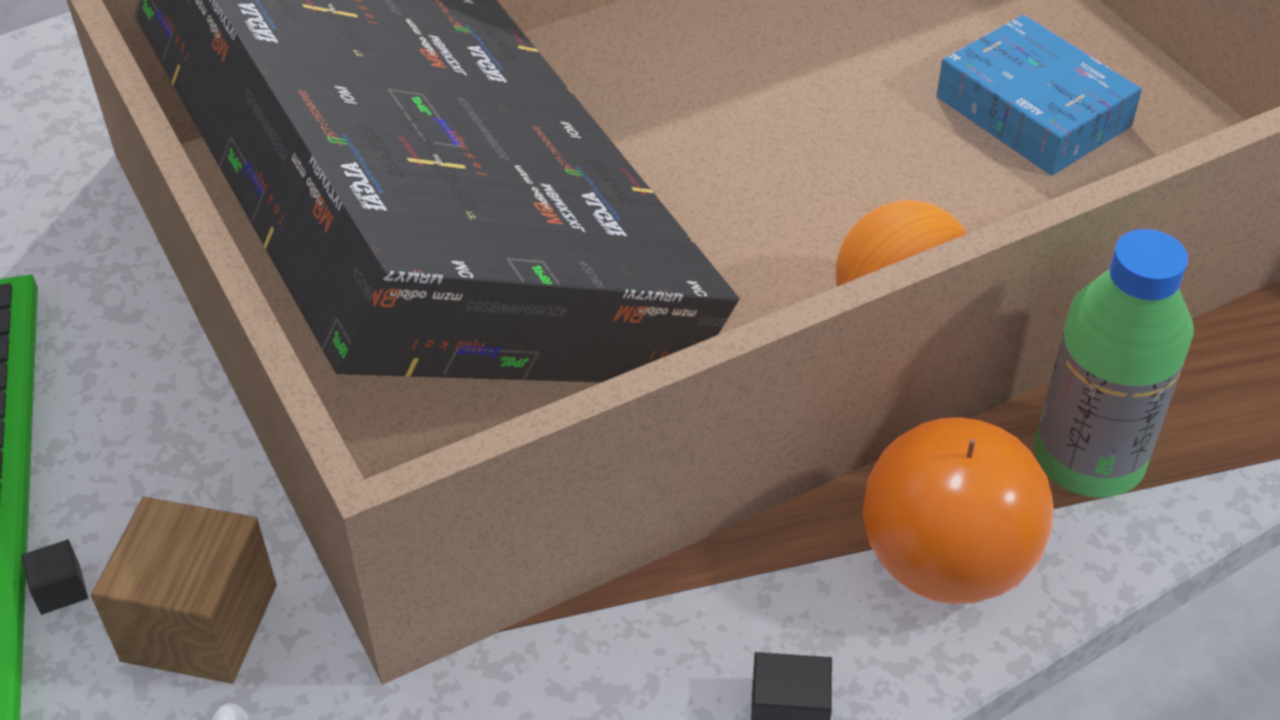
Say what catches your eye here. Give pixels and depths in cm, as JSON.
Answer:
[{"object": "block", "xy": [791, 687], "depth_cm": 69.7}, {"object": "cube", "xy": [54, 577], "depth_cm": 73.7}]

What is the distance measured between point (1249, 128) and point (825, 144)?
0.821 ft

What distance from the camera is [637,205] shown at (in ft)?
2.752

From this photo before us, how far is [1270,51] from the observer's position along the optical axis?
933 mm

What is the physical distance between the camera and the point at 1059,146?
0.922 m

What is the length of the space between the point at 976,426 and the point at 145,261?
45.7 centimetres

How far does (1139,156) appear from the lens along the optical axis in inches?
37.38

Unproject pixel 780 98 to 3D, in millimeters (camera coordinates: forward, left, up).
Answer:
(987, -83, 155)

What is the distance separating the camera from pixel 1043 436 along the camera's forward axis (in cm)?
79.0

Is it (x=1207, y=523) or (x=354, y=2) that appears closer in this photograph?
(x=1207, y=523)

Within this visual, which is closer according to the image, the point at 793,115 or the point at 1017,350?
the point at 1017,350

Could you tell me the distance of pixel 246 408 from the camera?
81.5 cm

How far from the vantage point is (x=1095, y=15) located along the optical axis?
1039mm

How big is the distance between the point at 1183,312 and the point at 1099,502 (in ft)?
0.365

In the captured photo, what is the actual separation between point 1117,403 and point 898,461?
0.105 m

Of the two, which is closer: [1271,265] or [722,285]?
[722,285]

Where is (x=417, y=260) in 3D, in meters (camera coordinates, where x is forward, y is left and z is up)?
(0.697, 0.093, 0.042)

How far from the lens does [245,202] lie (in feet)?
2.537
